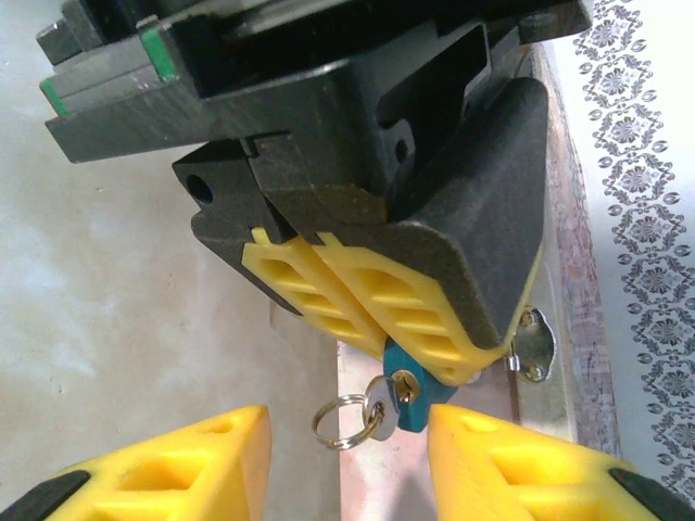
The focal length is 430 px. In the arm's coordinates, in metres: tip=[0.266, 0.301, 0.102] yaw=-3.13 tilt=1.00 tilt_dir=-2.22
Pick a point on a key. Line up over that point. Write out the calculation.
Key: pixel (377, 413)
Where the gripper would land: (350, 426)
Gap right in the picture ≈ 0.006 m
Gap up in the picture ≈ 0.003 m
Picture right, in the arm's axes = (cos(yaw), sin(yaw)) = (cos(-3.13), sin(-3.13)) = (-1.000, -0.012)
Picture up, in the arm's axes = (-sin(yaw), cos(yaw)) = (0.012, -1.000)
Move = gap right × picture right + gap up × picture up = 0.006 × (-1.000, -0.012) + 0.003 × (0.012, -1.000) = (-0.006, -0.003) m
Target = tip + move = (0.266, 0.301) + (-0.006, -0.003) = (0.260, 0.298) m
Distance to move = √((-0.006)² + (-0.003)²) = 0.007 m
Lined up to begin with (within 0.02 m)? 0.007 < 0.02, so yes
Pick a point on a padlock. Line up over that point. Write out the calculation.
Padlock: pixel (411, 375)
Where the gripper would land: (350, 426)
Gap right in the picture ≈ 0.013 m
Gap up in the picture ≈ 0.012 m
Picture right, in the arm's axes = (cos(yaw), sin(yaw)) = (cos(-3.13), sin(-3.13)) = (-1.000, -0.012)
Picture up, in the arm's axes = (-sin(yaw), cos(yaw)) = (0.012, -1.000)
Move = gap right × picture right + gap up × picture up = 0.013 × (-1.000, -0.012) + 0.012 × (0.012, -1.000) = (-0.013, -0.012) m
Target = tip + move = (0.266, 0.301) + (-0.013, -0.012) = (0.253, 0.289) m
Distance to move = √((-0.013)² + (-0.012)²) = 0.018 m
Lined up to begin with (within 0.02 m)? 0.018 < 0.02, so yes
